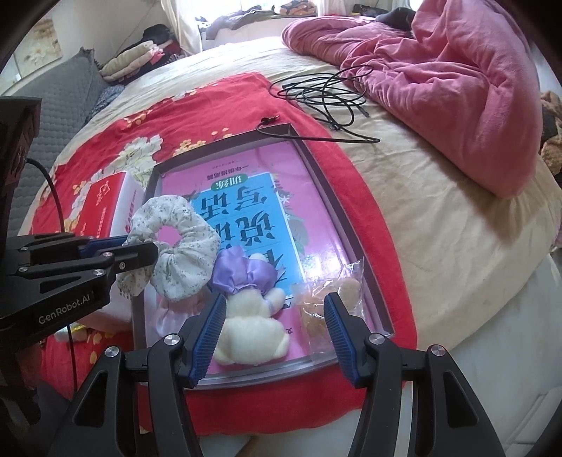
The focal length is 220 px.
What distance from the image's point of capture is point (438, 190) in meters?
0.24

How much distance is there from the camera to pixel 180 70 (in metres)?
0.83

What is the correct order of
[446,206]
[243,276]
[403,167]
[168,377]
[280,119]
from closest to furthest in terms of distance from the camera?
[168,377]
[243,276]
[446,206]
[403,167]
[280,119]

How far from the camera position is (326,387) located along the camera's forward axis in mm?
154

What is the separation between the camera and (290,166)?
11.07 inches

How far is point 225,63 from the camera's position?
72.3 centimetres

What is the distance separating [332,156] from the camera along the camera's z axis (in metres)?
0.27

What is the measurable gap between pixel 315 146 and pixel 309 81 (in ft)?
1.13

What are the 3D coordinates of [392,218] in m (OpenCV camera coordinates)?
(0.137, -0.027, 0.230)

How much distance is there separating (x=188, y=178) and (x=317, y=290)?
0.814 feet

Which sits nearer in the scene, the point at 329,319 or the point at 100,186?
the point at 329,319

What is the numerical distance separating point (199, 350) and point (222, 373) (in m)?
0.12

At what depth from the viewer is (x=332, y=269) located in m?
0.20

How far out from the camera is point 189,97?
1.551 feet

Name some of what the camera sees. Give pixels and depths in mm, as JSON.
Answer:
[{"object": "scrunchie", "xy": [176, 246], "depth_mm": 168}, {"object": "purple bow", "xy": [244, 274], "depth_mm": 176}]

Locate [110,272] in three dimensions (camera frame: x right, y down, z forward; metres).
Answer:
(-0.096, 0.019, 0.098)

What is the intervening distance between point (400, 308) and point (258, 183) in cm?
22.0

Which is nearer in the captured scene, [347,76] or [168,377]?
[168,377]
